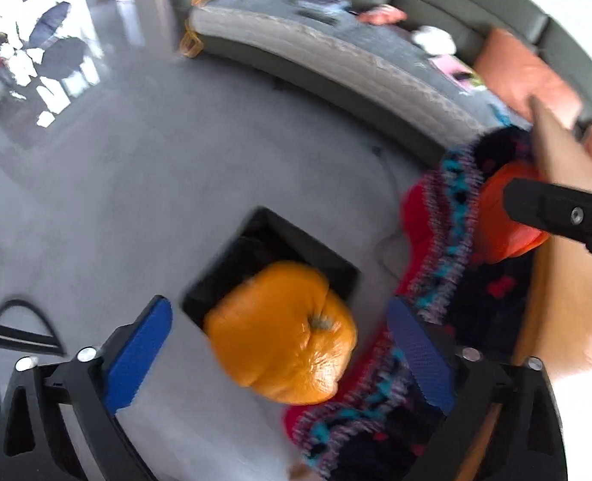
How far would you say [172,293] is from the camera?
77.3 cm

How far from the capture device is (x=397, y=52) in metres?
0.729

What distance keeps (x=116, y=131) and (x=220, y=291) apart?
1042 millimetres

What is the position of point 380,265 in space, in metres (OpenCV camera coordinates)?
(0.290, 0.086, 0.879)

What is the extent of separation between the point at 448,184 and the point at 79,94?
2.186 m

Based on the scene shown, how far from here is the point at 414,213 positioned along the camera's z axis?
0.747m

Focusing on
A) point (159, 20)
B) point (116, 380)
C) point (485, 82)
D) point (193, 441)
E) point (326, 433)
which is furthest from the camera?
point (159, 20)

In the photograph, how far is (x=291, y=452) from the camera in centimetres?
61.2

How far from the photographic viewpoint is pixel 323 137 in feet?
3.544

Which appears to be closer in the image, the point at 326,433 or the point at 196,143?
the point at 326,433

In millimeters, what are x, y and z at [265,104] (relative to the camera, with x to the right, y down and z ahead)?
(-137, -641, 1131)

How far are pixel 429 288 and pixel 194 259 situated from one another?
696 mm

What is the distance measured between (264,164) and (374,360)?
0.785 metres

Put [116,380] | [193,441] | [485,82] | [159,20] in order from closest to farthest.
[116,380]
[193,441]
[485,82]
[159,20]

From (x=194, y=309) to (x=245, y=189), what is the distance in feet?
1.674

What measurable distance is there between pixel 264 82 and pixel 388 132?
2.360 ft

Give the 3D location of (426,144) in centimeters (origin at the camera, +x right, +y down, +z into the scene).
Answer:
(47.0, -33.6, 82.5)

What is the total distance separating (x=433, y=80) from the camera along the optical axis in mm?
688

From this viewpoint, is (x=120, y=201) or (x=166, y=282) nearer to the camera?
(x=166, y=282)

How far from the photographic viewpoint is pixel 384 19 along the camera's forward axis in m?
0.816

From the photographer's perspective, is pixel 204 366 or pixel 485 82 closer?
pixel 204 366

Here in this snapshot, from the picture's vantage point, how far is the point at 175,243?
83.9 centimetres

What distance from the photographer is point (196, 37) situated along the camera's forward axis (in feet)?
3.311
